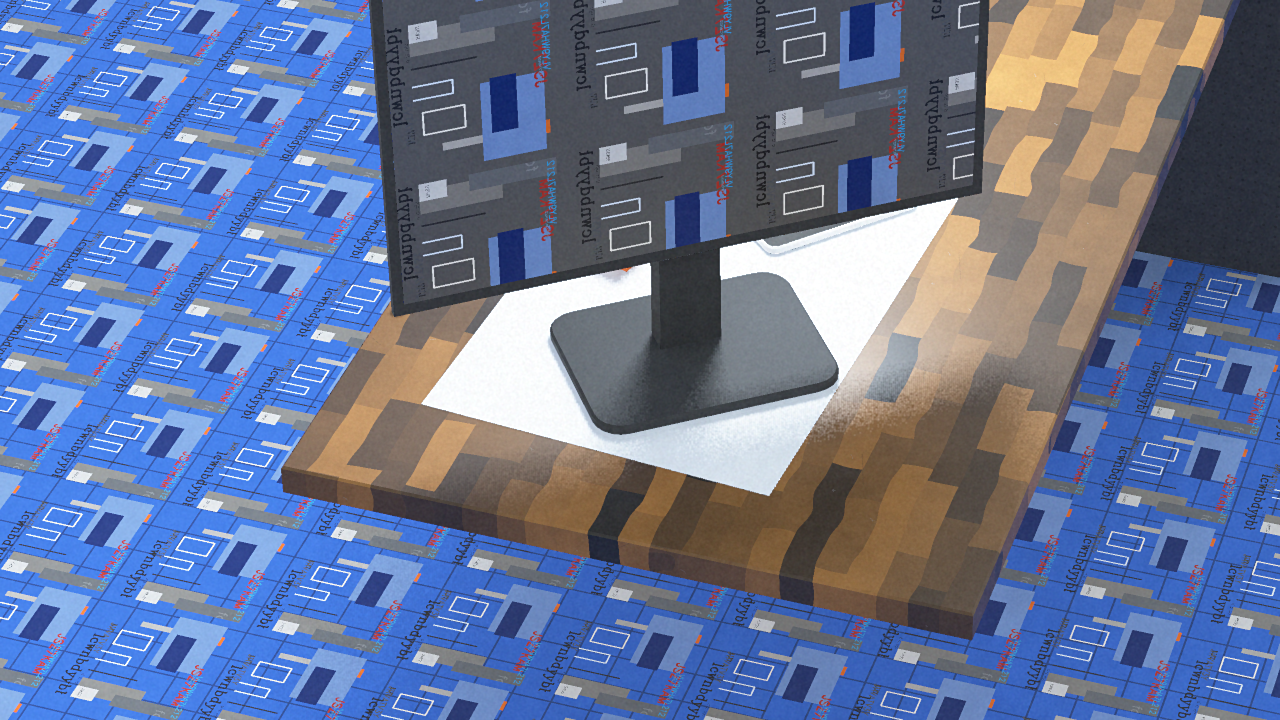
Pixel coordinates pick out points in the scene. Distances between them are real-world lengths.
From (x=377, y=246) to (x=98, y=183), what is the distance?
385 mm

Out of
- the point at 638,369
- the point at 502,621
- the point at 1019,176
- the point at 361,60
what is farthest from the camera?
the point at 361,60

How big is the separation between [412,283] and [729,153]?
285 millimetres

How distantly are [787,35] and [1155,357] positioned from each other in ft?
4.98

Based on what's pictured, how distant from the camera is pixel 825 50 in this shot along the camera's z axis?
128.55 inches

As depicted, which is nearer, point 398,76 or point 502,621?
point 398,76

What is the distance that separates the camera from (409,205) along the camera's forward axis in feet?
10.58

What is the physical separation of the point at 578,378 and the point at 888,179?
31.3cm

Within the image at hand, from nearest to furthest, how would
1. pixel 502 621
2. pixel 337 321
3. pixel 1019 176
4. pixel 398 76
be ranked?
pixel 398 76, pixel 1019 176, pixel 502 621, pixel 337 321

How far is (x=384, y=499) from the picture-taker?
3.30 meters

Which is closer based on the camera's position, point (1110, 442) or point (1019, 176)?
point (1019, 176)

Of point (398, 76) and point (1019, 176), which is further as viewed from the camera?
point (1019, 176)

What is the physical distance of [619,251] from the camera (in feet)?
10.90

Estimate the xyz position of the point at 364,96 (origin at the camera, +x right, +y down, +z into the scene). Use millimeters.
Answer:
(-355, -340, 5118)

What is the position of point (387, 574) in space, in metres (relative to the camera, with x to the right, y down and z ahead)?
(-0.279, 0.237, 4.380)

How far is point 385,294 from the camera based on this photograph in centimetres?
478.4

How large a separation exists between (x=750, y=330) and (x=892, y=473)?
21.6 cm

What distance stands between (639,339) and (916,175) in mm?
278

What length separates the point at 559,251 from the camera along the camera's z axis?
3.30 m

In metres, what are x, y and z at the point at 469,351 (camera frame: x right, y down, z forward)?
(-0.148, -0.007, 3.433)

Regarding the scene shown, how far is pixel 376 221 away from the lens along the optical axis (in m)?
4.90

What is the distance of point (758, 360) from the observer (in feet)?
11.15

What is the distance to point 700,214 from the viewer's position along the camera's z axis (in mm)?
3326
